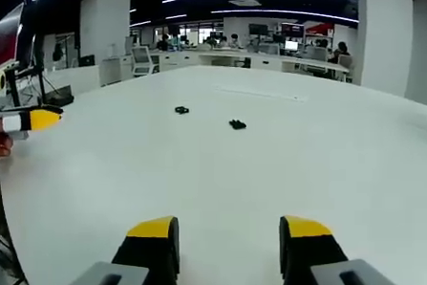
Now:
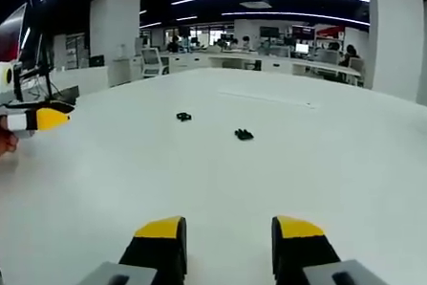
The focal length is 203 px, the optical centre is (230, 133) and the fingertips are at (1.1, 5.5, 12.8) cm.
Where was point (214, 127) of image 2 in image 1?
[209, 121]
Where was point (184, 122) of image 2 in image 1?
[182, 116]
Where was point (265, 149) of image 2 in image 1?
[258, 143]
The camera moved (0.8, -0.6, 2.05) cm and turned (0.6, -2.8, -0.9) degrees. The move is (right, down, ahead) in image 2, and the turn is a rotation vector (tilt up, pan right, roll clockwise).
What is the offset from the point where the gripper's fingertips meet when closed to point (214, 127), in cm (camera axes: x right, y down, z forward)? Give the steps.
In image 1: (209, 121)
Lens distortion: small
Corrected for the turn = (209, 121) rotated by (-0.6, 2.8, 0.9) degrees = (219, 123)
Shift in x = 219 - 214 = 5 px, too small to triangulate
Depth by eye ≈ 33.2 cm
Right of the camera = (x - centre x) · depth / focal length = (214 - 230) · 33.2 / 203 = -2.6 cm
Down from the camera = (y - centre y) · depth / focal length = (127 - 133) · 33.2 / 203 = -1.0 cm
From the fingertips = (right, down, depth) - fingertips = (-2.6, -1.0, 33.2) - (1.1, 5.5, 12.8) = (-3.7, -6.5, 20.4) cm
Between the fingers? no
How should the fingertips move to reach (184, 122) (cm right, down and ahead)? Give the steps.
In image 1: (182, 116)
Lens distortion: small
Corrected for the turn = (182, 116) rotated by (-0.6, 2.8, 0.9) degrees = (193, 118)
Shift in x = 193 - 184 = 9 px, too small to triangulate
Depth by eye ≈ 35.0 cm
Right of the camera ≈ -8.1 cm
Down from the camera ≈ -1.9 cm
From the fingertips = (right, down, depth) - fingertips = (-8.1, -1.9, 35.0) - (1.1, 5.5, 12.8) = (-9.2, -7.4, 22.2) cm
Between the fingers? no
